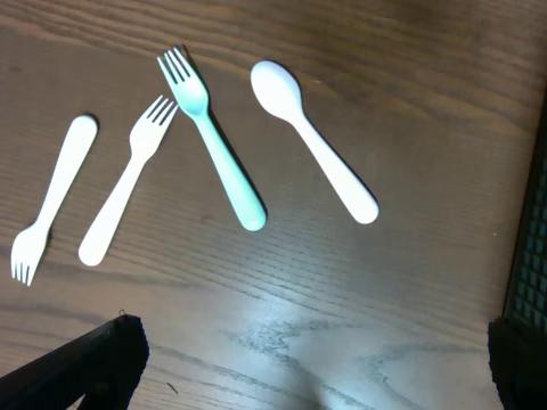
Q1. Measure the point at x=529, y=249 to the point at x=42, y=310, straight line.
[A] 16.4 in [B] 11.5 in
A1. [A]

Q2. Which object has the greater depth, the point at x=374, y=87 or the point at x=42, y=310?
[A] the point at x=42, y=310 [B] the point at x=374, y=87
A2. [A]

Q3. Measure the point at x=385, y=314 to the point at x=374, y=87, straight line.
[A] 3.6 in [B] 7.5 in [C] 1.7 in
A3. [B]

